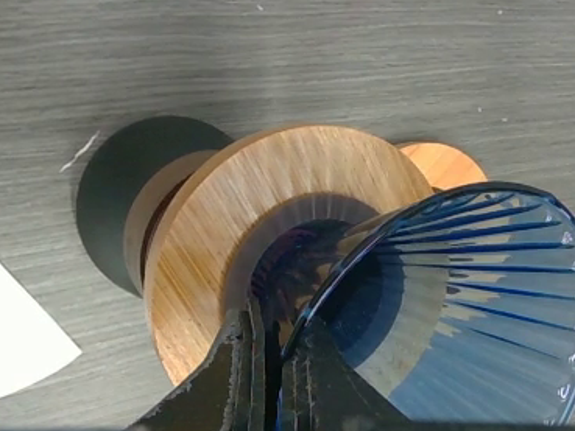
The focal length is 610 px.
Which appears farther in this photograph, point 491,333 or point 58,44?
point 58,44

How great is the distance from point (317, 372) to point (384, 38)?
0.905 ft

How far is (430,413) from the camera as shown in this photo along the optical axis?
176 millimetres

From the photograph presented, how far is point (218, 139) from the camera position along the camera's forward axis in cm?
30.5

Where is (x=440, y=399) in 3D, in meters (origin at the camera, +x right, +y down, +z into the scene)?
(0.045, 0.054, 0.176)

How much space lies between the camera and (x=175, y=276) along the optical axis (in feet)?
0.537

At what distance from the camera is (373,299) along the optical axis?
188mm

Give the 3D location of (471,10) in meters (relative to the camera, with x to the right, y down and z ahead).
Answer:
(0.107, -0.119, 0.361)

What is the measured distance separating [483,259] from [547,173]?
27.8 cm

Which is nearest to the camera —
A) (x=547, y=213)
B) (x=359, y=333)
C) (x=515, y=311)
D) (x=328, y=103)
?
(x=547, y=213)

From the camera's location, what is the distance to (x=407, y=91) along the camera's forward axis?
353mm

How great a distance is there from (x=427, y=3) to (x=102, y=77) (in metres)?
0.184

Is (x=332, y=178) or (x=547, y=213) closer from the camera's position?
(x=547, y=213)

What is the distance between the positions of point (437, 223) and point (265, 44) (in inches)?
7.28

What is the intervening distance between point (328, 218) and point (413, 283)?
34 mm

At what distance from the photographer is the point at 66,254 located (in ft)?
0.954

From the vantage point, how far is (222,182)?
164mm

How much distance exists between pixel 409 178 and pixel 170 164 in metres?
0.129

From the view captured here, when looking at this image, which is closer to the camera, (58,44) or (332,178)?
(332,178)

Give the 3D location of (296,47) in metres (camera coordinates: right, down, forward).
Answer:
(0.005, -0.086, 0.320)

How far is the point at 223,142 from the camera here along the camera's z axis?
12.02 inches

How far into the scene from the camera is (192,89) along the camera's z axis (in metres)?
0.302

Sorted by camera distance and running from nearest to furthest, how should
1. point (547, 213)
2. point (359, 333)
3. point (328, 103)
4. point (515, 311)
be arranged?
point (547, 213) → point (515, 311) → point (359, 333) → point (328, 103)
